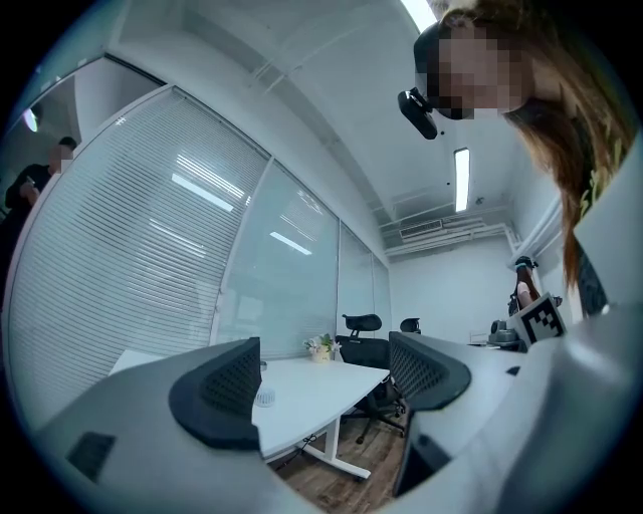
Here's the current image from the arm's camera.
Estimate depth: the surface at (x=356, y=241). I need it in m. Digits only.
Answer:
2.21
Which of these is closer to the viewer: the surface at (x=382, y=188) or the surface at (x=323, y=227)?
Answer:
surface at (x=323, y=227)
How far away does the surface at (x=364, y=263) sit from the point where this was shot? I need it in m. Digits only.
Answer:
2.30
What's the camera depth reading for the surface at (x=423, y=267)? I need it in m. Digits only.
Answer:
3.13
